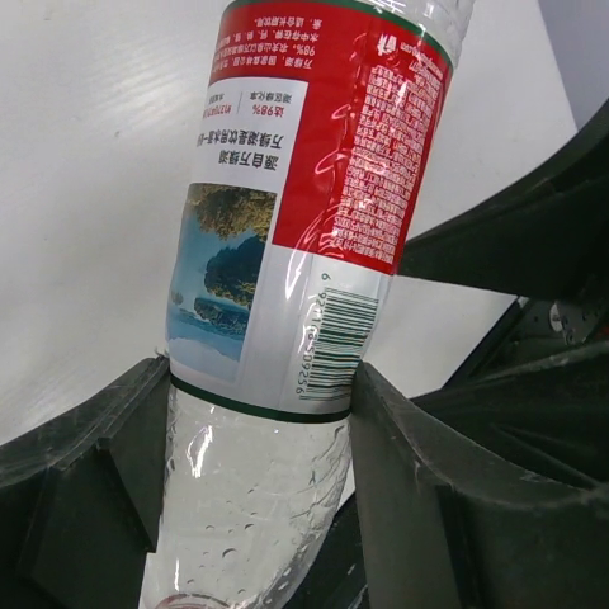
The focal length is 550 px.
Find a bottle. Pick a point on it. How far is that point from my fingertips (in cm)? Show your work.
Where the fingertips would meet: pixel (261, 372), depth ≈ 14.9 cm
Bottle: pixel (333, 69), depth ≈ 11.7 cm
Ahead = object depth - fingertip depth = 11.7 - 14.9 = -3.2 cm
Right of the fingertips ≈ 1.6 cm
Down from the fingertips ≈ -6.8 cm
Total distance = sqrt(ahead^2 + right^2 + down^2) = sqrt((-3.2)^2 + 1.6^2 + (-6.8)^2) = 7.7 cm
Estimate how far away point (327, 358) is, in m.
0.126
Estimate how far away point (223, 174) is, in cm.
12.5
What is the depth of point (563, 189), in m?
0.221
